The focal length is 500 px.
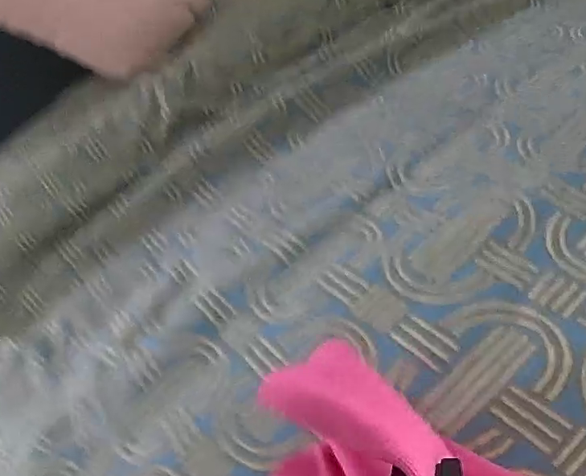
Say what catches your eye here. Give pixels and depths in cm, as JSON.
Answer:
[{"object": "pink pants", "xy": [346, 416], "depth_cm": 13.2}]

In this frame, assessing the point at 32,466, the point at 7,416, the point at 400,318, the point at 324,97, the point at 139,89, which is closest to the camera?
the point at 400,318

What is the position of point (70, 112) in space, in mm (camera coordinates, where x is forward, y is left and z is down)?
(578, 289, -169)

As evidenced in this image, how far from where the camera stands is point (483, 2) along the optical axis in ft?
1.52

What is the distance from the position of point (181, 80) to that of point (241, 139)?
142 millimetres

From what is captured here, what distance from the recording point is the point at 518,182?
25.6 cm

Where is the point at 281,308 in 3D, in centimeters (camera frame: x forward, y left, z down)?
(26.3, 0.6, 3.7)

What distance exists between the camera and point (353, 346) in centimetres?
22.4

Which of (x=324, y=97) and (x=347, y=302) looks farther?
(x=324, y=97)

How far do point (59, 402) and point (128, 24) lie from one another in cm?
50.1

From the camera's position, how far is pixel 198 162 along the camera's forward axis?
1.344ft

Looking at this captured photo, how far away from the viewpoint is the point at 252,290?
11.21 inches

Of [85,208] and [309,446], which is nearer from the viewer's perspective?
[309,446]

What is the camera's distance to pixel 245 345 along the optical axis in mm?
255

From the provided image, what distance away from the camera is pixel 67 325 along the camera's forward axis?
35.4cm

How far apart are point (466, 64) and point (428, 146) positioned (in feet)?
0.40

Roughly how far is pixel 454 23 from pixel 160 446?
0.44 meters

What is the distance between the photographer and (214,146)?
16.25 inches
